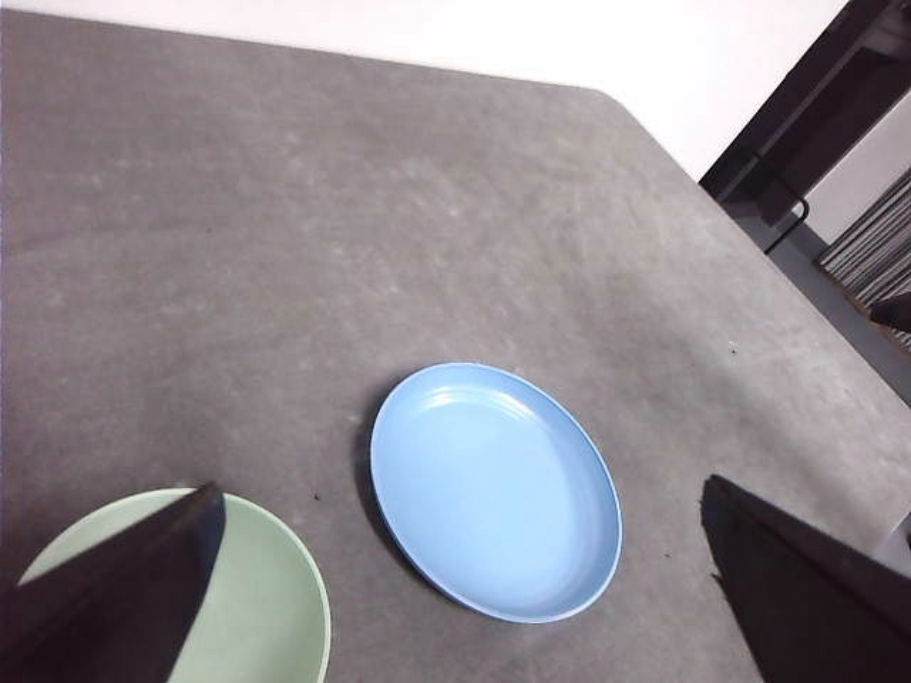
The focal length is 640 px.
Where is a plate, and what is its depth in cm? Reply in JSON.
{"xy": [491, 490], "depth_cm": 47.6}
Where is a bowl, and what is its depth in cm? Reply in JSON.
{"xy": [264, 598], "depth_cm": 35.4}
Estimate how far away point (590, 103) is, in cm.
109.0
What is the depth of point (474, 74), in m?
0.946
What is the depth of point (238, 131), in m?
0.618
